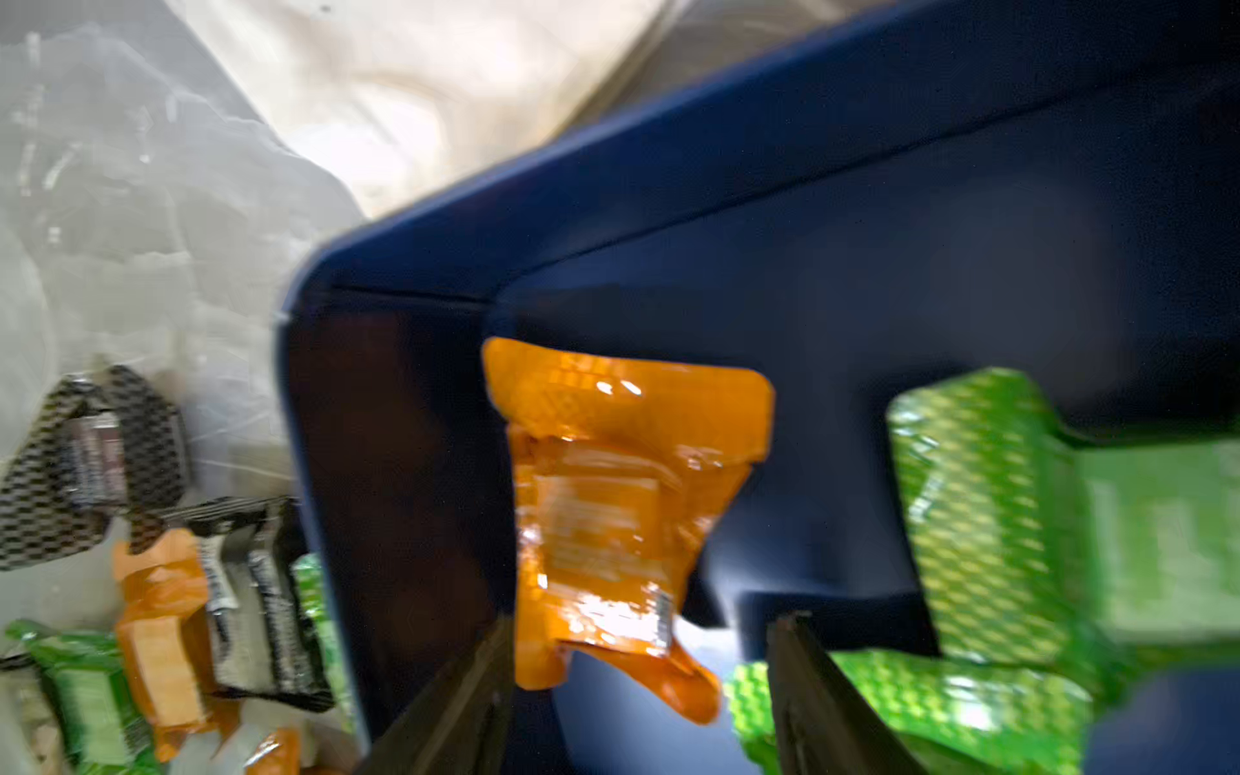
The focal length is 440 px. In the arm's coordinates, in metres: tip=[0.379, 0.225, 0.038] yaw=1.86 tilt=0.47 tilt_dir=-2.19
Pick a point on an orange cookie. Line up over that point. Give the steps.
Orange cookie: pixel (604, 497)
Where the gripper would land: (639, 617)
Error right in the image ≈ -0.009 m
Error up in the image ≈ 0.026 m
Image right, in the arm's axes = (cos(yaw), sin(yaw)) = (cos(1.86), sin(1.86)) = (-0.285, 0.958)
Image up, in the arm's axes = (-sin(yaw), cos(yaw)) = (-0.958, -0.285)
Move = error right × image right + error up × image up = -0.009 × (-0.285, 0.958) + 0.026 × (-0.958, -0.285) = (-0.022, -0.016) m
Goal = tip + move = (0.379, 0.225) + (-0.022, -0.016) = (0.357, 0.209) m
Distance to move = √((-0.022)² + (-0.016)²) = 0.027 m
Lined up before moving (within 0.02 m)? 0.027 ≥ 0.02, so no
